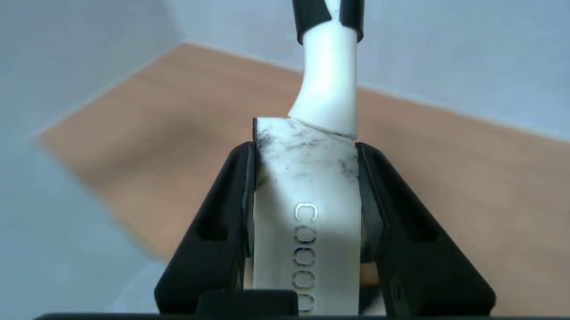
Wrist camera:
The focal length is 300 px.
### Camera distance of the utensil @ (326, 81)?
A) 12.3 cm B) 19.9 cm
A

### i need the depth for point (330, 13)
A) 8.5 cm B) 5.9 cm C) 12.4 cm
C

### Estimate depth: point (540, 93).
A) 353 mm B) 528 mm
B

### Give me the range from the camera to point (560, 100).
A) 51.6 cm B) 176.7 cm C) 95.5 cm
A

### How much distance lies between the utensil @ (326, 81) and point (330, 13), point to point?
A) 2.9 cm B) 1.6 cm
A

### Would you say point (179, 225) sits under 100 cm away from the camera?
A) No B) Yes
B

